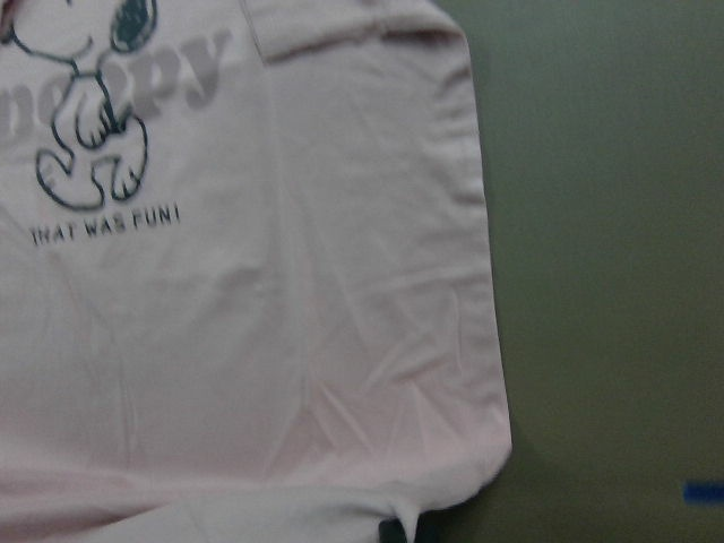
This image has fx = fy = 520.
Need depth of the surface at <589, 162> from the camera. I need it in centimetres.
27.5 cm
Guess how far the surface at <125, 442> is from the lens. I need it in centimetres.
34.4 cm
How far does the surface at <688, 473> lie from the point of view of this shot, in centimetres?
26.3 cm
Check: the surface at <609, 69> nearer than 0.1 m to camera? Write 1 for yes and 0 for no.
0
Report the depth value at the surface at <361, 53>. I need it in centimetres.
30.0 cm
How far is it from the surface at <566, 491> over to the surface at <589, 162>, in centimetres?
17.5 cm
